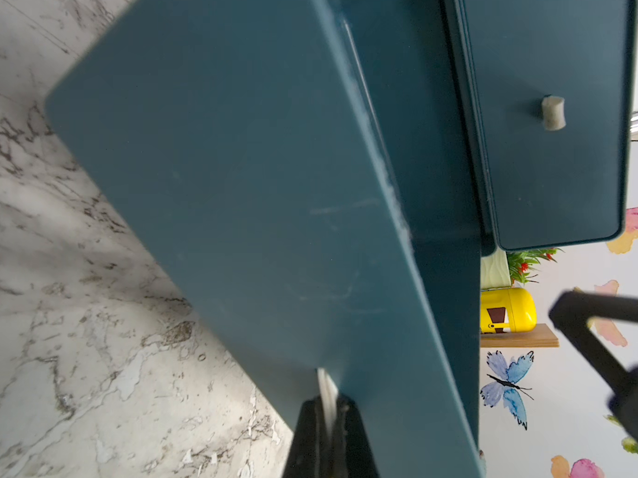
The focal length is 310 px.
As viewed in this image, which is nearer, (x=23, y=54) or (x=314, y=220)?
(x=314, y=220)

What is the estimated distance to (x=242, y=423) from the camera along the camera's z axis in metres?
0.190

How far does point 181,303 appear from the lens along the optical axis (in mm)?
166

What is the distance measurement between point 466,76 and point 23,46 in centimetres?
20.5

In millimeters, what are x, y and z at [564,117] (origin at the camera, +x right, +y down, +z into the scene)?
(137, -63, 171)

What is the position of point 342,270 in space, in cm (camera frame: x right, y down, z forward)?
(0.5, 0.7, 7.0)

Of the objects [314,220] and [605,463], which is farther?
[605,463]

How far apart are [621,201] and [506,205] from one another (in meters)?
0.062

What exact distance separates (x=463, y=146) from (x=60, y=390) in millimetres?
236

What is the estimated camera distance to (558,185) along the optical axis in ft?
0.632

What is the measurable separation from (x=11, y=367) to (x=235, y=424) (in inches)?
4.50

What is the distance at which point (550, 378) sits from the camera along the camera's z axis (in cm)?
62.0

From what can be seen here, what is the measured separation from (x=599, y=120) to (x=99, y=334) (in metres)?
0.266

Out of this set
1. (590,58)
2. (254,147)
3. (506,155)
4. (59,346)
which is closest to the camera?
(254,147)

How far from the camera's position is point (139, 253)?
0.151m

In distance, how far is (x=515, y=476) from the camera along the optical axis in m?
0.593

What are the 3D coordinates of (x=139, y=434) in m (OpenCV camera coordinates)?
(-0.079, 0.081, 0.139)

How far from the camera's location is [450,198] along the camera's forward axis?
227 millimetres

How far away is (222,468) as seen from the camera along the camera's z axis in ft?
0.572

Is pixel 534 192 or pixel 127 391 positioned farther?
pixel 534 192

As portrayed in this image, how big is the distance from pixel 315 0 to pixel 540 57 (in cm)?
17.2

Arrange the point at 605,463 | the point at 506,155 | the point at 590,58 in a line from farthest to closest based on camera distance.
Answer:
the point at 605,463
the point at 506,155
the point at 590,58

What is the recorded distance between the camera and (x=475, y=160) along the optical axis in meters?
0.199
